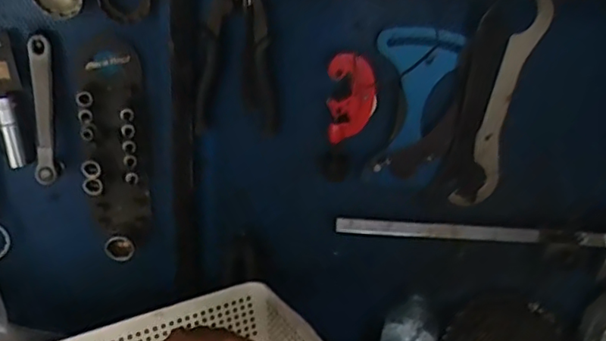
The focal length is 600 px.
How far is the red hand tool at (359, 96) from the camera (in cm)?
67.5
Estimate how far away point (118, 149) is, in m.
0.658
